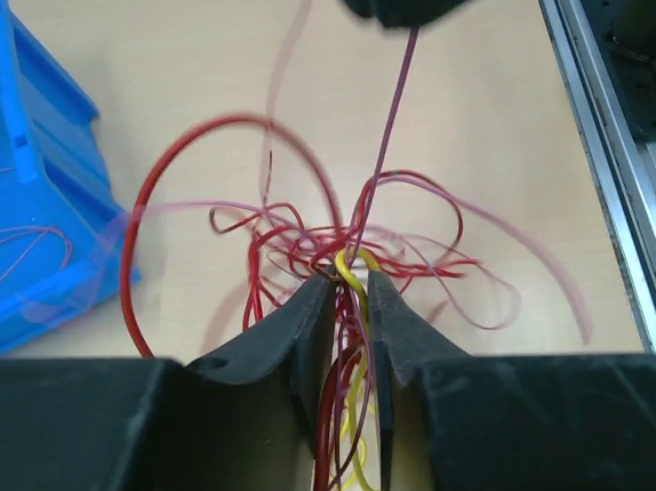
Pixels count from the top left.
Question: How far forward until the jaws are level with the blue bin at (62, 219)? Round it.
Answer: 9 centimetres

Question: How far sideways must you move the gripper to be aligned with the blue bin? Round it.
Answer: Left: 17 centimetres

